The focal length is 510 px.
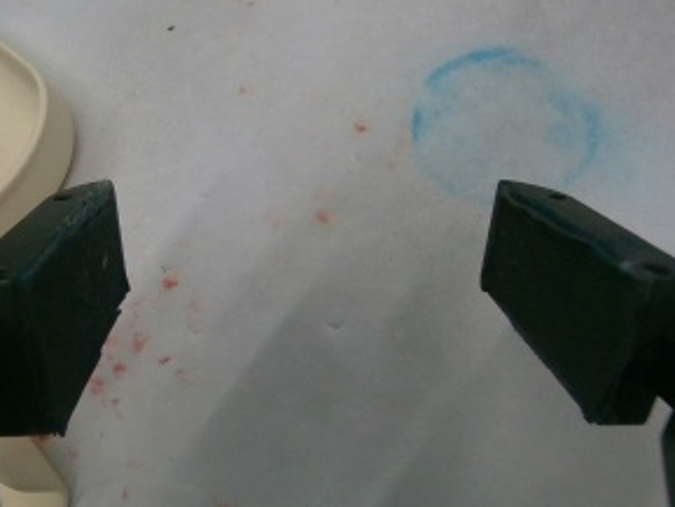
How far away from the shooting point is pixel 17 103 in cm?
16.9

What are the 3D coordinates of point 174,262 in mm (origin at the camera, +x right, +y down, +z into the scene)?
(-46, 3, 138)

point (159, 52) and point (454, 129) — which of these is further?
point (159, 52)

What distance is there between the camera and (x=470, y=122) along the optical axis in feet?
0.460

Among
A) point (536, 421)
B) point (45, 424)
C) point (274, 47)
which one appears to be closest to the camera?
point (45, 424)

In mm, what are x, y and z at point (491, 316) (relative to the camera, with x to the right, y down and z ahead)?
(35, 14, 121)

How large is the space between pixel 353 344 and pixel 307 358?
0.039 feet

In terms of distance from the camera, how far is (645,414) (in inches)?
3.23

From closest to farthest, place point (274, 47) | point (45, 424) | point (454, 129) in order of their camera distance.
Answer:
point (45, 424) < point (454, 129) < point (274, 47)

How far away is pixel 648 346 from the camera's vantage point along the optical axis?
7.6 centimetres

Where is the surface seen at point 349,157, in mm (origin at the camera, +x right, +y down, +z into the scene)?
(3, -27, 142)

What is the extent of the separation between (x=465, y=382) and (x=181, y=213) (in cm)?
8.8

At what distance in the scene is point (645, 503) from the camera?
0.104 m

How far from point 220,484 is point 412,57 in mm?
127

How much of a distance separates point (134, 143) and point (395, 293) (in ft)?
0.315

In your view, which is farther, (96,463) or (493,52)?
(493,52)

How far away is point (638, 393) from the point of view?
8.0cm

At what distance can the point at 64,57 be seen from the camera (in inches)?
7.00

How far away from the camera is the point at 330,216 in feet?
0.447

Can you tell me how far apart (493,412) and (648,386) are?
1.53 inches

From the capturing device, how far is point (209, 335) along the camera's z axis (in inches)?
5.06

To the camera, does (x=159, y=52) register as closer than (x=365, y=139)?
No

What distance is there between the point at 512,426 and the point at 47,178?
0.142 metres
